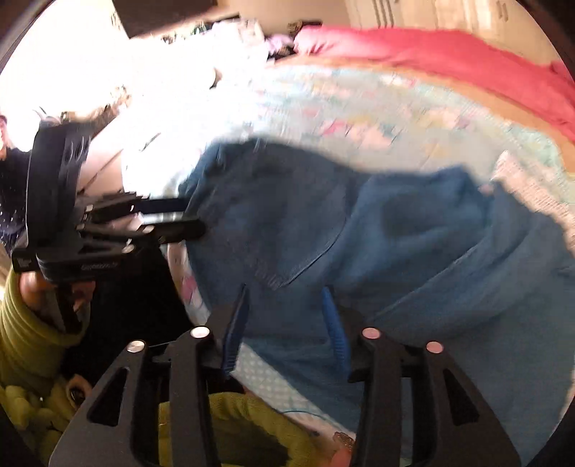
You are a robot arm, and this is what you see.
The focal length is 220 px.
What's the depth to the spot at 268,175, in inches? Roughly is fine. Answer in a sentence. Measured from the camera, the spot at 268,175 is 8 inches away.
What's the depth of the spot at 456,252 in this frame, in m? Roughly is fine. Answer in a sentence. Relative to the camera, the spot at 456,252 sits at a depth of 0.13 meters.
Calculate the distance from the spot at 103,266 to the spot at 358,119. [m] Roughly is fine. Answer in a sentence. Going straight from the spot at 103,266 to the spot at 358,119 covers 0.36 meters.
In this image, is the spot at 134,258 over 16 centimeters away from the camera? No.
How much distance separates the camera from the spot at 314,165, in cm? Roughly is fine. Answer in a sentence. The z-distance from the camera to the spot at 314,165 is 22 centimeters.
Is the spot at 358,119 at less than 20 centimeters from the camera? No.
